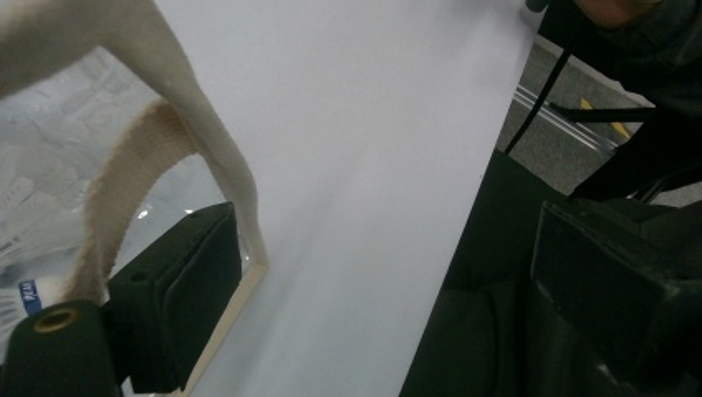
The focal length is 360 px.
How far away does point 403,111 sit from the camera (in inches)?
13.01

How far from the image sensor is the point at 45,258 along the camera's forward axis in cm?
19.6

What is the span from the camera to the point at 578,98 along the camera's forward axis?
4.829ft

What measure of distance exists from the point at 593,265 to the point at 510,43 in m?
0.409

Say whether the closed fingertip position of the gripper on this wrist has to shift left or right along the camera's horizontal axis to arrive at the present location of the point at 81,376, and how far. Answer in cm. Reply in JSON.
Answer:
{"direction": "left", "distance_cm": 4.6}

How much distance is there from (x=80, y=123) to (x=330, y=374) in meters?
0.241

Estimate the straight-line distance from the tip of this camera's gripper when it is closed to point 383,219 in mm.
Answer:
173

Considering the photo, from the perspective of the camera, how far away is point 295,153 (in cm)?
28.6

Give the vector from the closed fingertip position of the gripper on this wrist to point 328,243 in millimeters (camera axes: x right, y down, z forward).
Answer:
(-26, 26, 153)

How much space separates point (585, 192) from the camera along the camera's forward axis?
0.621 m

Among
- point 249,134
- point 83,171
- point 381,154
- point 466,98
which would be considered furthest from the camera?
point 466,98

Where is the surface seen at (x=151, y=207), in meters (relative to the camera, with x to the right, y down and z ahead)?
(-0.134, 0.006, 0.239)

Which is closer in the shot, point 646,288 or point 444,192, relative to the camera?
point 646,288

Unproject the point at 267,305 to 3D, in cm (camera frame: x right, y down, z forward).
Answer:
(-5.6, 7.1, 24.0)

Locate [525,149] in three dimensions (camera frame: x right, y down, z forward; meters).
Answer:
(0.621, -0.175, 1.276)

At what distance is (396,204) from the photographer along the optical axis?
293mm

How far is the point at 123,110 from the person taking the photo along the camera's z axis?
258 millimetres

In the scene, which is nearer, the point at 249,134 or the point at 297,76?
the point at 249,134

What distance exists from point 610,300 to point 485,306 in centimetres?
39.7

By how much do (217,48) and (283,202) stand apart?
0.476ft

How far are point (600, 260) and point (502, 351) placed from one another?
364 mm

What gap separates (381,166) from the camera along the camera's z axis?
0.303m

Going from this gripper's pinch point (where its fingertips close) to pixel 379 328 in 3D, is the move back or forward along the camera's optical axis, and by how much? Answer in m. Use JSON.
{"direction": "forward", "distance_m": 0.138}

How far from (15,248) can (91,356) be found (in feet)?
0.644

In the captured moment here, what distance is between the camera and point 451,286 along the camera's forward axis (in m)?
0.469

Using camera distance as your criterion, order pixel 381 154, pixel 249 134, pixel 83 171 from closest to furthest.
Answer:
1. pixel 83 171
2. pixel 249 134
3. pixel 381 154

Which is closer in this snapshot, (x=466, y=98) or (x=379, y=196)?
(x=379, y=196)
